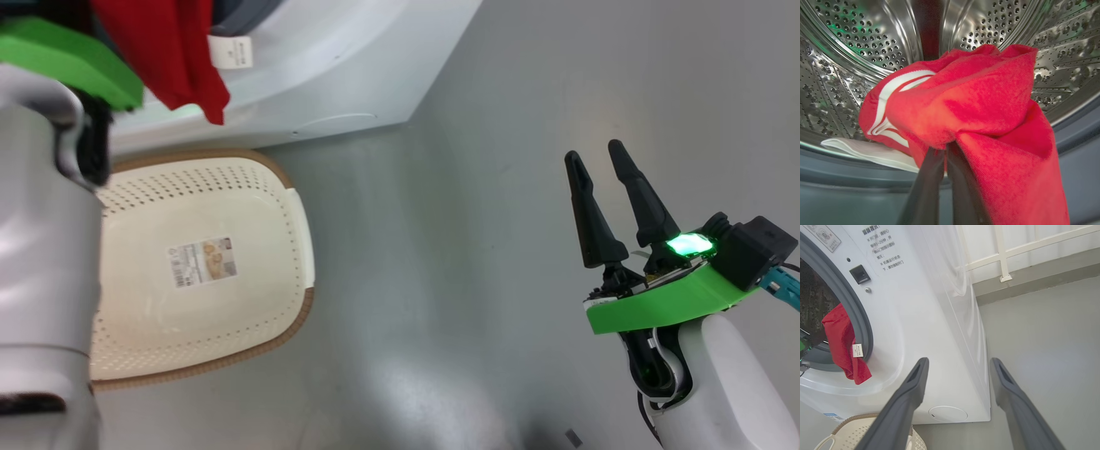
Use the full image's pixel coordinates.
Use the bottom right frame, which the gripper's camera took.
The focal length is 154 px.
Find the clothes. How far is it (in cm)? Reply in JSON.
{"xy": [843, 346], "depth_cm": 27.7}
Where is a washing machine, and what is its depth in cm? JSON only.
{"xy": [917, 318], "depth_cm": 20.5}
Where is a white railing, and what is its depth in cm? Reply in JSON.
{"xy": [1004, 253], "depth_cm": 75.0}
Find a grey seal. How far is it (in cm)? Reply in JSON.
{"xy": [863, 328], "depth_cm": 24.6}
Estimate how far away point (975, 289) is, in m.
0.858
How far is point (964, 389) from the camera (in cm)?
29.7
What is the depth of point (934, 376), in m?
0.281
